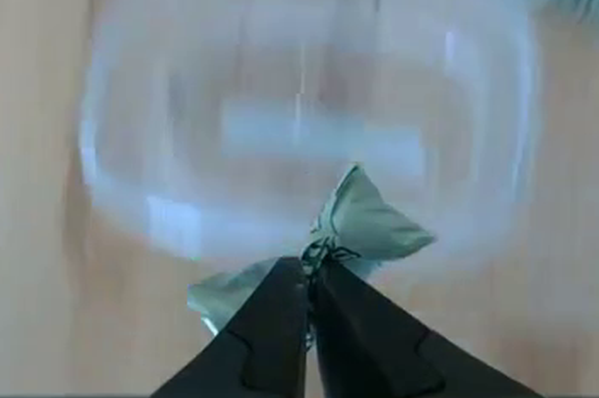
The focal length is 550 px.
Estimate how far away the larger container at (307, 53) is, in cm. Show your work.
Real span ≈ 18.4 cm
Edges: (86, 97), (537, 101)
Apparent span = sqrt((537 - 86)^2 + (101 - 97)^2) = 451 px
Depth = focal length * real span / apparent span = 550 * 18.4 / 451 = 22.4 cm
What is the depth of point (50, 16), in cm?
25.4
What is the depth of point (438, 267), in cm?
20.3
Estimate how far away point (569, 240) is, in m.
0.195
